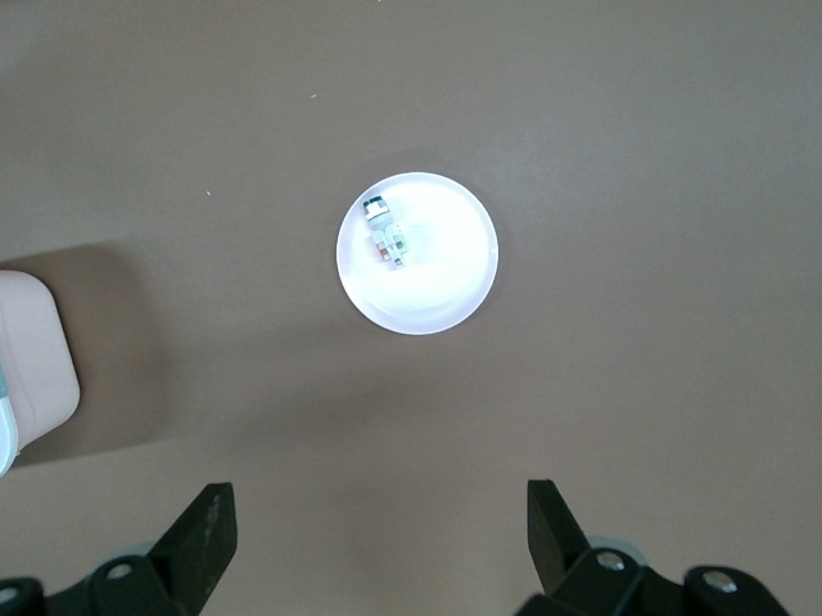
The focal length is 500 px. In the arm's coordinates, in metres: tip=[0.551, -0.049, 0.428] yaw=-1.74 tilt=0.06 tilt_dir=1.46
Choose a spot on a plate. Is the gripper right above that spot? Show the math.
Plate: at (427, 295)
Where the gripper would land: (423, 317)
Gap right in the image ≈ 0.004 m
Gap up in the image ≈ 0.025 m
Image right, in the arm's axes = (cos(yaw), sin(yaw)) = (cos(-1.74), sin(-1.74)) = (-0.168, -0.986)
Image up, in the arm's axes = (-sin(yaw), cos(yaw)) = (0.986, -0.168)
Move = gap right · image right + gap up · image up = 0.004 · (-0.168, -0.986) + 0.025 · (0.986, -0.168) = (0.024, -0.008) m
Goal = tip + move = (0.551, -0.049) + (0.024, -0.008) = (0.575, -0.057) m
Length of the move = √(0.024² + (-0.008)²) = 0.025 m
Lined up (within 0.02 m)? 0.025 ≥ 0.02, so no
